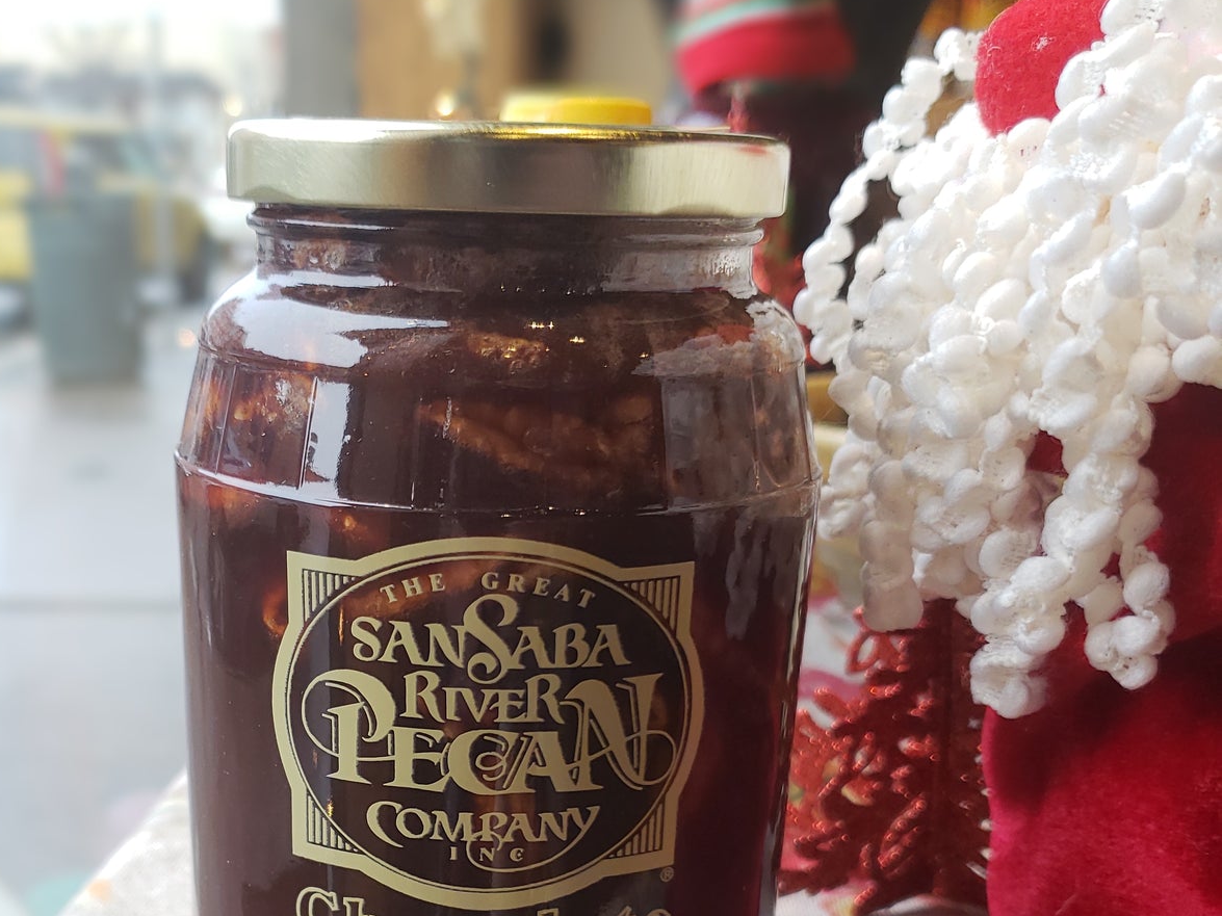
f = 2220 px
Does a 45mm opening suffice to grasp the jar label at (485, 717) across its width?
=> no
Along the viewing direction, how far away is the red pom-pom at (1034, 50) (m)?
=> 0.33m
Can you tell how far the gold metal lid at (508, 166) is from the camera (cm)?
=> 30cm
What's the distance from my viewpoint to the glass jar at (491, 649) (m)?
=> 0.32m
